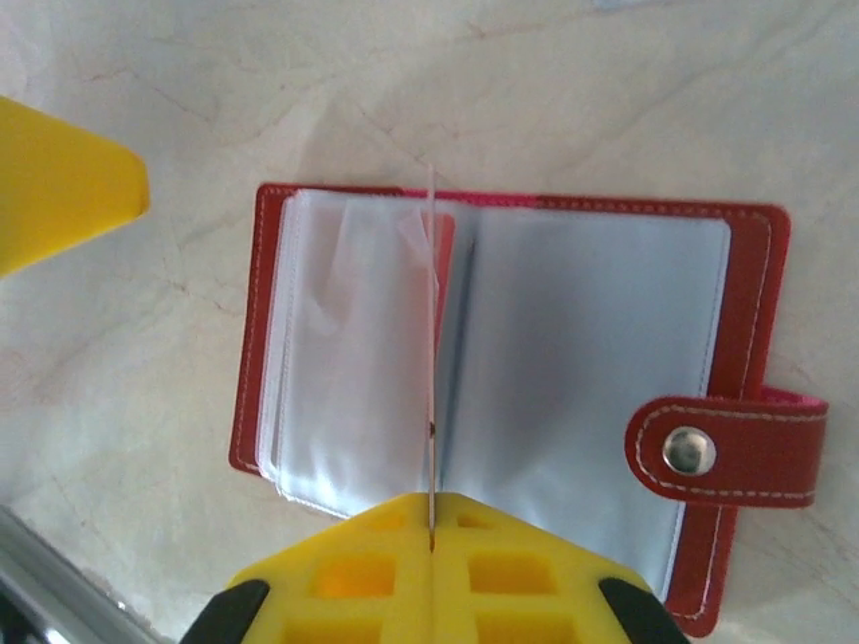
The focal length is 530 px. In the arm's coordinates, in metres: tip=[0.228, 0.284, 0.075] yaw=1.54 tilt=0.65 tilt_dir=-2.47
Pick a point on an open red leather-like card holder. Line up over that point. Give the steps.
Open red leather-like card holder: pixel (592, 361)
Where the gripper would land: (524, 455)
Offset right in the image ≈ 0.019 m
Offset up in the image ≈ 0.026 m
Image right, in the arm's axes = (cos(yaw), sin(yaw)) = (cos(1.54), sin(1.54)) = (0.031, 1.000)
Image up, in the arm's axes = (-sin(yaw), cos(yaw)) = (-1.000, 0.031)
Move = offset right · image right + offset up · image up = 0.019 · (0.031, 1.000) + 0.026 · (-1.000, 0.031) = (-0.025, 0.020) m
Target = tip + move = (0.228, 0.284) + (-0.025, 0.020) = (0.203, 0.304) m
Length of the move = √((-0.025)² + 0.020²) = 0.032 m
Lined up already (within 0.02 m)? 0.032 ≥ 0.02, so no
